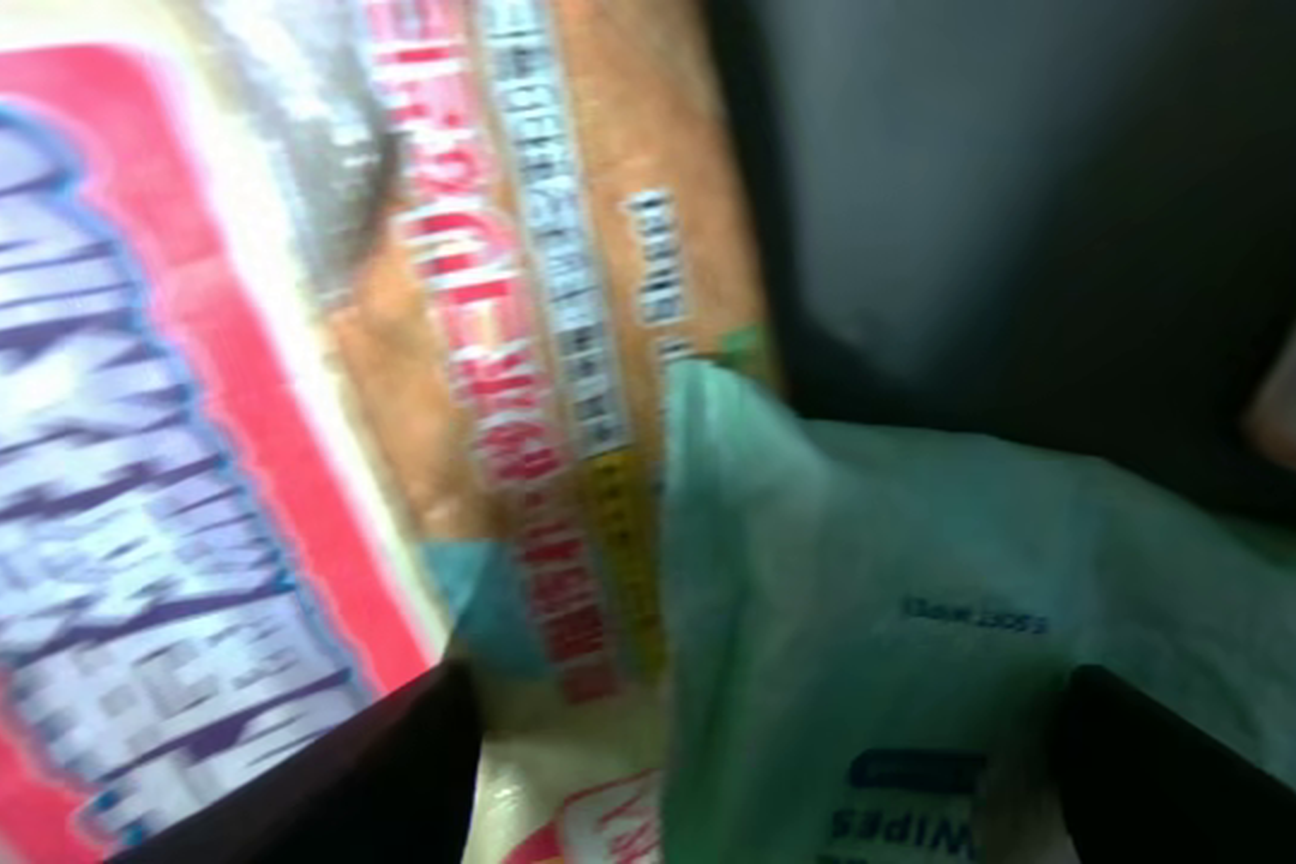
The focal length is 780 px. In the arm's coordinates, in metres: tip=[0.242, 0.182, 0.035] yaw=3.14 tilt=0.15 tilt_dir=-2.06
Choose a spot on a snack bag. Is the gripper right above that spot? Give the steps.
Snack bag: at (214, 613)
Spot straight below the gripper: (753, 709)
Gap right in the picture ~ -0.055 m
Gap up in the picture ~ 0.020 m
Picture right, in the arm's axes = (cos(yaw), sin(yaw)) = (cos(3.14), sin(3.14)) = (-1.000, 0.002)
Picture up, in the arm's axes = (-sin(yaw), cos(yaw)) = (-0.002, -1.000)
Move = gap right * picture right + gap up * picture up = -0.055 * (-1.000, 0.002) + 0.020 * (-0.002, -1.000) = (0.055, -0.020) m
Goal = tip + move = (0.242, 0.182) + (0.055, -0.020) = (0.297, 0.162) m
Distance to move = sqrt(0.055**2 + (-0.020)**2) = 0.059 m
Lined up (within 0.02 m)? 0.059 >= 0.02, so no
